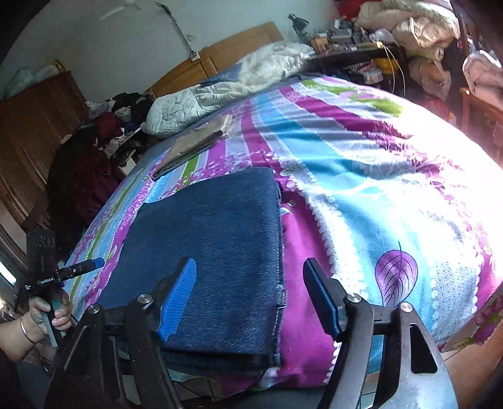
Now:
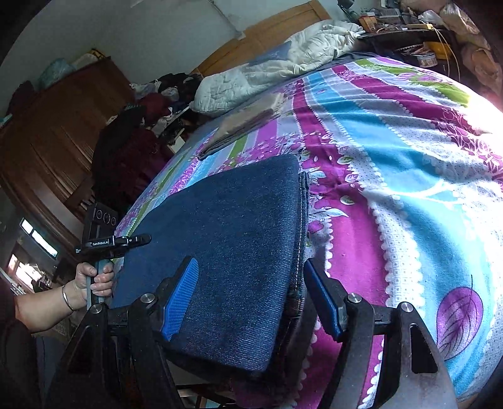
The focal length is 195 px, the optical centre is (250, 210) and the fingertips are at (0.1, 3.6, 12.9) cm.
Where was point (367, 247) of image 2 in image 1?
[308, 234]
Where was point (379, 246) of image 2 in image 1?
[317, 231]
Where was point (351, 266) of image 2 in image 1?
[299, 251]
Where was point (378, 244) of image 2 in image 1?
[316, 229]
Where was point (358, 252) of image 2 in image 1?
[303, 240]
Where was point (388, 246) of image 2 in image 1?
[324, 229]
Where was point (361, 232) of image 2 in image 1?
[302, 224]
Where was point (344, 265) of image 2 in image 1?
[293, 251]
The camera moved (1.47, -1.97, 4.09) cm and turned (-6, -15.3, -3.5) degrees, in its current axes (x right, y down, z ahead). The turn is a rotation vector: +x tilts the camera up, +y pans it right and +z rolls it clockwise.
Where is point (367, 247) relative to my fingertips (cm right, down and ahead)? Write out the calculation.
Same point in image 1: (308, 234)
Lens distortion: too large to triangulate
Depth ~ 13.4 cm
Right of the camera ~ 9.5 cm
Down from the camera ~ 2.9 cm
Offset = (right, down, depth) - fingertips = (9.5, 2.9, 13.4) - (0.1, 3.6, 12.9) = (9.4, -0.7, 0.5) cm
Between the fingers? no
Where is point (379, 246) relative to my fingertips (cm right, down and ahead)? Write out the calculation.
Same point in image 1: (317, 231)
Lens distortion: too large to triangulate
Depth ~ 12.7 cm
Right of the camera ~ 10.3 cm
Down from the camera ~ 2.8 cm
Offset = (right, down, depth) - fingertips = (10.3, 2.8, 12.7) - (0.1, 3.6, 12.9) = (10.2, -0.8, -0.2) cm
Between the fingers? no
